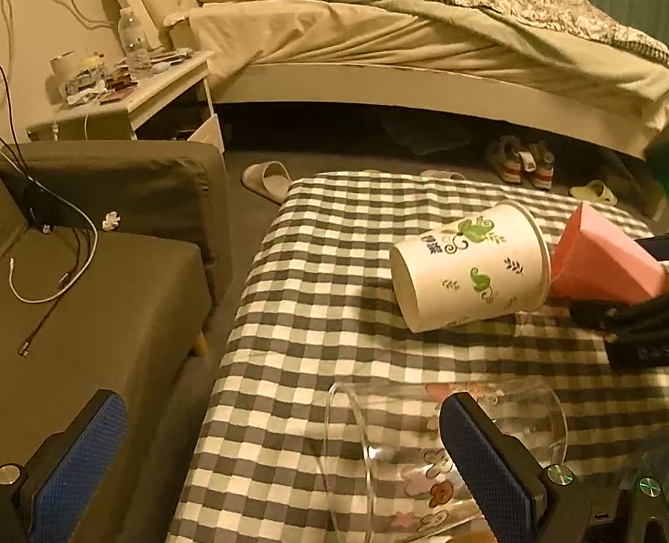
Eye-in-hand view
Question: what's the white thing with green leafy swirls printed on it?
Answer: it's a paper cup lying on its side.

Question: depth from camera for the spot at 506,213
Answer: The camera is 203 mm from the spot at 506,213.

Question: camera distance: the checked table at 309,308 less than the nightstand at 130,105? Reply YES or NO.
Answer: YES

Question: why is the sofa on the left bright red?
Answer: it's not red, it's a dull olive brown.

Question: Looking at this photo, is the spot at 112,41 farther from the camera than the spot at 260,311? Reply YES or NO.
Answer: YES

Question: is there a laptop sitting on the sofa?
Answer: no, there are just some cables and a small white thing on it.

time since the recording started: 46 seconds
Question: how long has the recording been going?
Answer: it's been going for 46 seconds.

